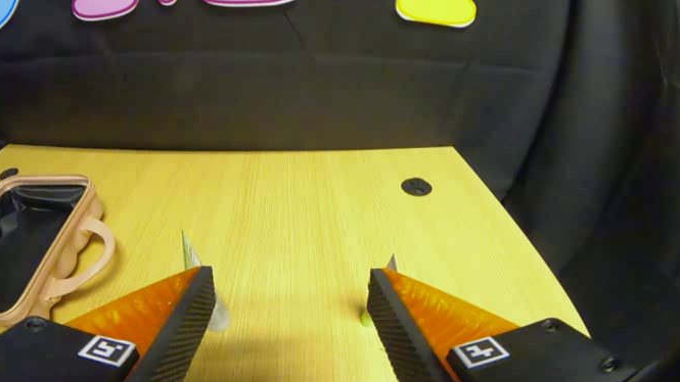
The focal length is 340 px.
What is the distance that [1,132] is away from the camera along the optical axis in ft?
1.508

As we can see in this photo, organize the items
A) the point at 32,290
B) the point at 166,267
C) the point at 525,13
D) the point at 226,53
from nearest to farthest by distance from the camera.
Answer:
the point at 32,290, the point at 166,267, the point at 226,53, the point at 525,13

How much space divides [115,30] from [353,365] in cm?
59.0

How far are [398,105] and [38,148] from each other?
0.810 meters

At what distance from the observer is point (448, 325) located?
0.106 metres

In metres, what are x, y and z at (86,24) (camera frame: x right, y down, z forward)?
(-0.378, -0.271, 0.324)

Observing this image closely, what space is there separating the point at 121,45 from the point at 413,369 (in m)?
0.551

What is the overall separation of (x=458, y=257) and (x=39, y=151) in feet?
2.832

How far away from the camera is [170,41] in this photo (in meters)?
0.394

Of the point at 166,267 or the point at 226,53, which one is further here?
the point at 226,53

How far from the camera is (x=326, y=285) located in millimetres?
388

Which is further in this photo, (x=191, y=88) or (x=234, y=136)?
(x=234, y=136)

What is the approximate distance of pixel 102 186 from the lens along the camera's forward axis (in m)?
0.482

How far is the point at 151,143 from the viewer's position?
561mm

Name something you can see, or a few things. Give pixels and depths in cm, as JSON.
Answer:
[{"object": "bare bench", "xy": [293, 203], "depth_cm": 51.1}]

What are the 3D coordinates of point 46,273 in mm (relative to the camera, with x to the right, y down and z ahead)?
(-309, 128, 247)

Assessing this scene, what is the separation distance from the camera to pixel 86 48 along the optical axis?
35.7 cm

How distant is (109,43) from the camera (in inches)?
14.38
